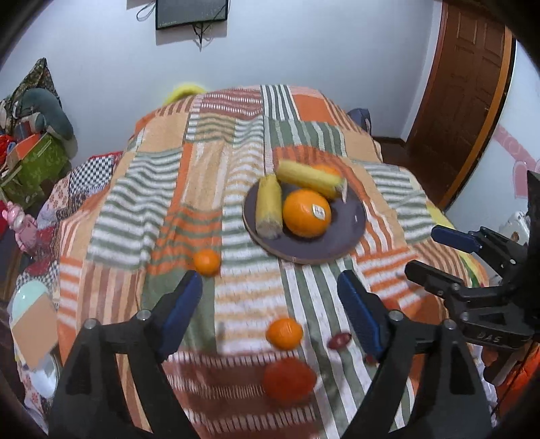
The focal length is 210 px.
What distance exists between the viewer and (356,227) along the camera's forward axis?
0.978 ft

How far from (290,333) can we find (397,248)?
22.6 centimetres

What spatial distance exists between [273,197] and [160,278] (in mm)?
191

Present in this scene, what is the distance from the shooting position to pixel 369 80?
1280mm

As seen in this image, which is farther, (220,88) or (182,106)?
(220,88)

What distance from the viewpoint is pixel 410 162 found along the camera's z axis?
173.2cm

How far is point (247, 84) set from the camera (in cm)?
113.0

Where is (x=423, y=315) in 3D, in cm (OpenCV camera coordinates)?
(20.3, 13.0, 19.9)

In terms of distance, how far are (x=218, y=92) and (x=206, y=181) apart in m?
0.368

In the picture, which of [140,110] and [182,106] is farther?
[140,110]

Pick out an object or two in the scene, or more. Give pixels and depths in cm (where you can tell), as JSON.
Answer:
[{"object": "dark round plate", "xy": [341, 232], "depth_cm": 29.9}, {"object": "cloth-covered table", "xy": [168, 189], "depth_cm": 35.6}, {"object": "wooden door", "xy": [465, 84]}, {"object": "red tomato", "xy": [289, 379], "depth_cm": 13.5}]

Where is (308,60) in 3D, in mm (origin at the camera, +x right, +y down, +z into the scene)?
(252, -1053, 1087)

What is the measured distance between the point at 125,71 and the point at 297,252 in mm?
1364

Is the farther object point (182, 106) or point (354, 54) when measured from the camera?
point (354, 54)

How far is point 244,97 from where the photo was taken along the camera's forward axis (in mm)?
552

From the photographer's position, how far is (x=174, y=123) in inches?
17.11

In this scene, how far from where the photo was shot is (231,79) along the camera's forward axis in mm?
1072

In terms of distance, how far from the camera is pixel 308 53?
41.02 inches
